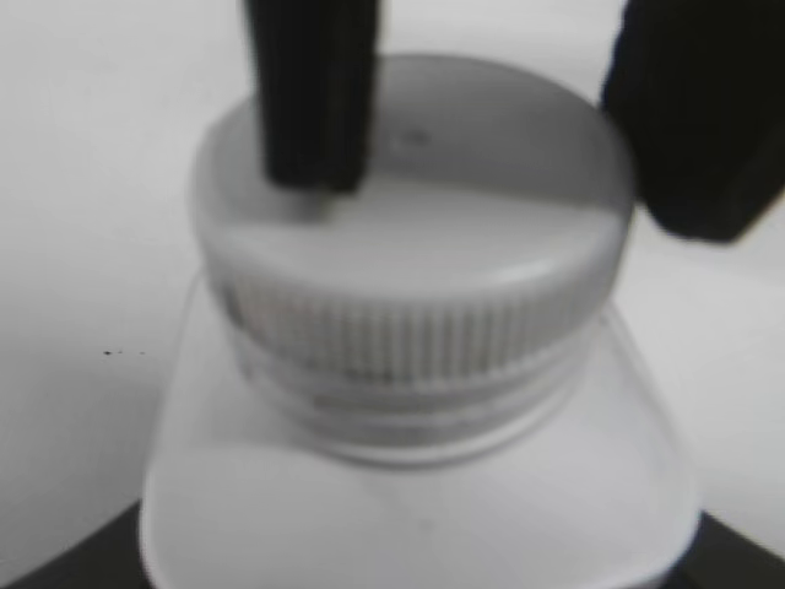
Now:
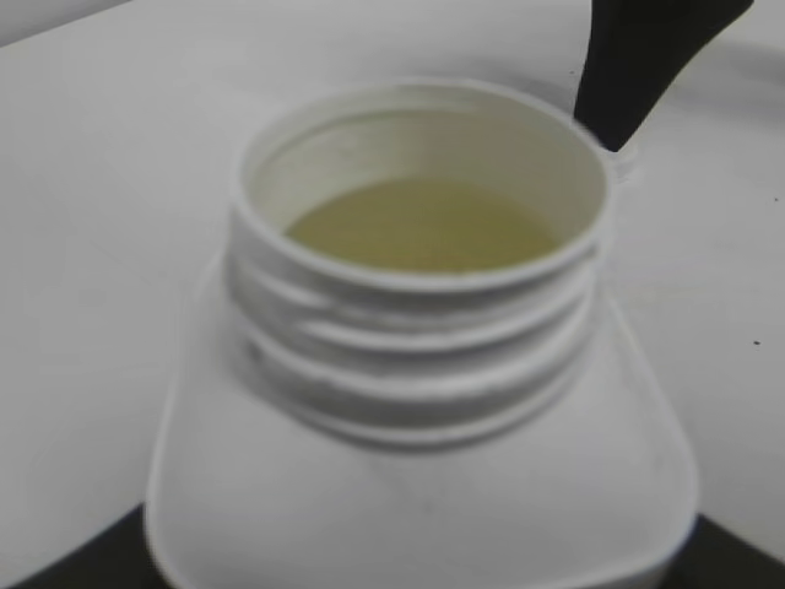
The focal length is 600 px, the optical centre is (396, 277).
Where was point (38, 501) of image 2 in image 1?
out of view
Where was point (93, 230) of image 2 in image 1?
out of view
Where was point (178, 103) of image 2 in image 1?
out of view
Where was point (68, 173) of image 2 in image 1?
out of view
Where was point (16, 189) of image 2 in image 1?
out of view
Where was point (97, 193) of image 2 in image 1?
out of view
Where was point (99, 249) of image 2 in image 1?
out of view
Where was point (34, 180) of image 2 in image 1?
out of view
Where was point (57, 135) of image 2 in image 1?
out of view
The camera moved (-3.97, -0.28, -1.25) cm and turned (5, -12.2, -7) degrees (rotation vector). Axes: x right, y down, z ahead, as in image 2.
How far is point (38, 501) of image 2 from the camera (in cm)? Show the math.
Same point in image 1: out of view, so can't triangulate
Estimated depth ≈ 14.4 cm
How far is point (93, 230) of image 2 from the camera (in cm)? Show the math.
Same point in image 1: out of view, so can't triangulate
Estimated depth ≈ 21.1 cm
